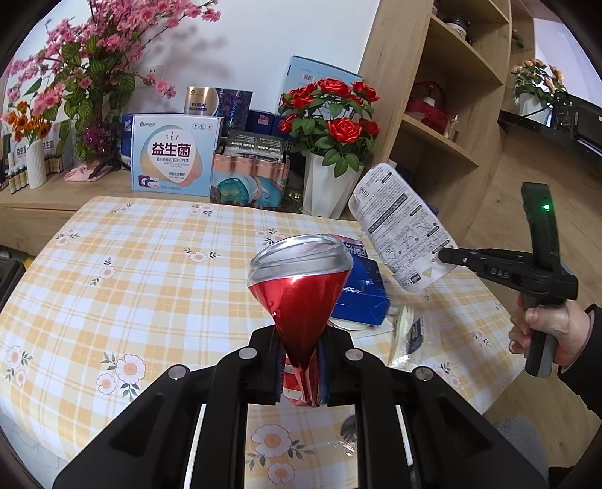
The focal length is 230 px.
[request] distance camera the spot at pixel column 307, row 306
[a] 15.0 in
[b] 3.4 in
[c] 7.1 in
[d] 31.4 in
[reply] b
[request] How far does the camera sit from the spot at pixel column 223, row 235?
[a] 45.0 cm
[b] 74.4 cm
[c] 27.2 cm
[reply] a
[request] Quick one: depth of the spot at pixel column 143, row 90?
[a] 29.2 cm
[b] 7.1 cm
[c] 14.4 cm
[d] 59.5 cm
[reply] d
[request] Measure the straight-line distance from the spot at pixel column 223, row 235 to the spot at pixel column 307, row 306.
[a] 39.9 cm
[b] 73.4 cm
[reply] a
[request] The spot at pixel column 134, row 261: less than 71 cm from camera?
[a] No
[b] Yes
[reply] b
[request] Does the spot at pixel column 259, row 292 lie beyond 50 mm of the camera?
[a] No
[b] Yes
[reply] b
